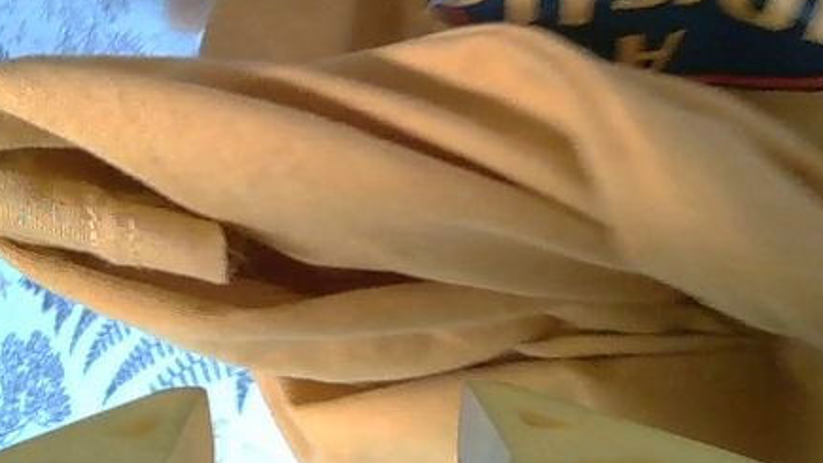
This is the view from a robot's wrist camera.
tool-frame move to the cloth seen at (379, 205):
Right: 7mm; up: 16mm; forward: 26mm.
